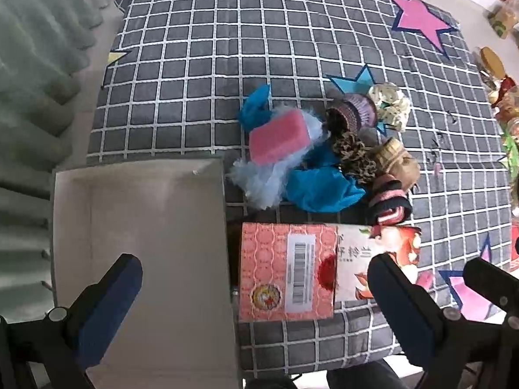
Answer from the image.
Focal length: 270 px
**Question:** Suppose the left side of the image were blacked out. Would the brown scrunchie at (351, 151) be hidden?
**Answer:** No.

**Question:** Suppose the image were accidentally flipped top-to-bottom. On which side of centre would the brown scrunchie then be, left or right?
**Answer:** Right.

